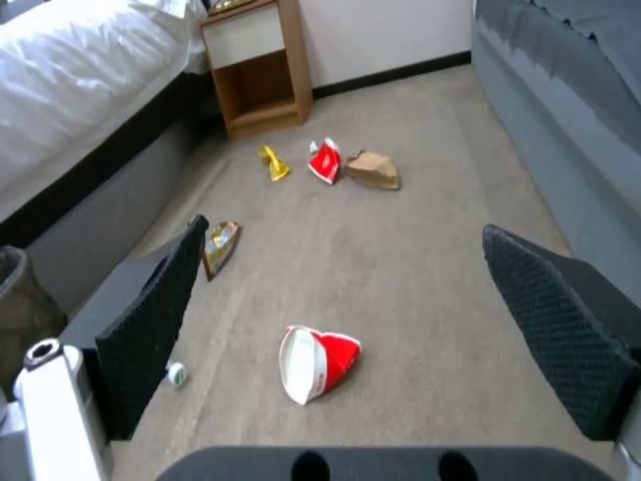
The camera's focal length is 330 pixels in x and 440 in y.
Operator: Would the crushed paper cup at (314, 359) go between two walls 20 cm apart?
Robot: yes
